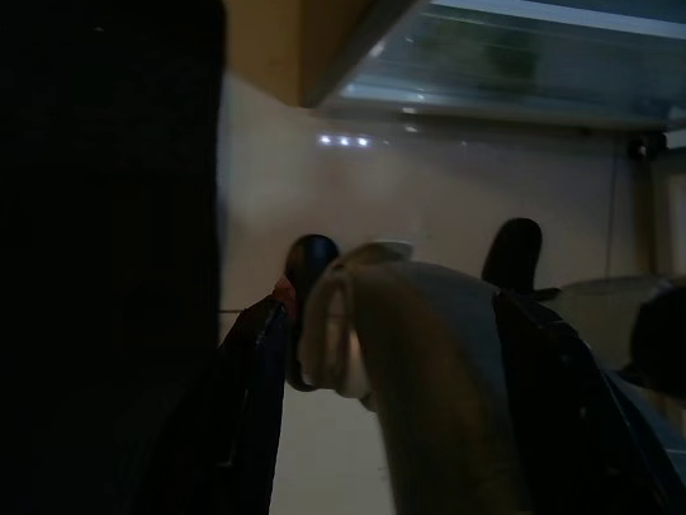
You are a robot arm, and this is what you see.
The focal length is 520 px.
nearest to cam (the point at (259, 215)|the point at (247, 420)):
the point at (247, 420)
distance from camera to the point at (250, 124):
58.8 centimeters
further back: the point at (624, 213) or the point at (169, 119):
the point at (624, 213)
